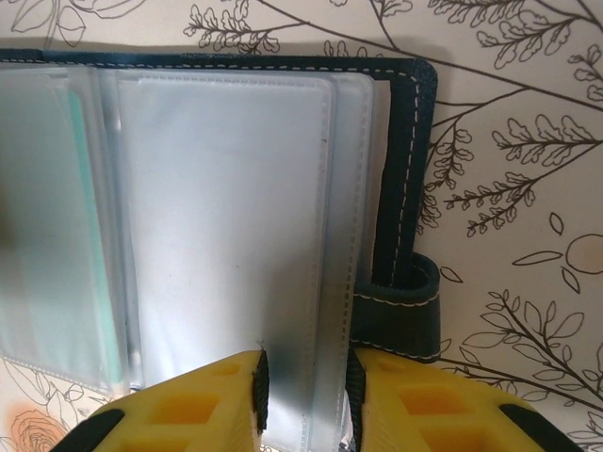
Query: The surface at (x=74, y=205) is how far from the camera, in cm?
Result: 10.0 centimetres or so.
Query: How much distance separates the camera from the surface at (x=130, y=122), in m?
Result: Its depth is about 0.091 metres.
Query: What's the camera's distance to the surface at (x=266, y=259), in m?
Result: Somewhere near 0.086 metres.
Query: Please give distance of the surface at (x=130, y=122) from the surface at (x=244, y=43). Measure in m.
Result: ~0.034 metres
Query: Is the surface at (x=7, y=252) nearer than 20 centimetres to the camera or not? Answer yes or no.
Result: yes
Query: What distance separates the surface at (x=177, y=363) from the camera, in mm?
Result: It's 106 millimetres away.
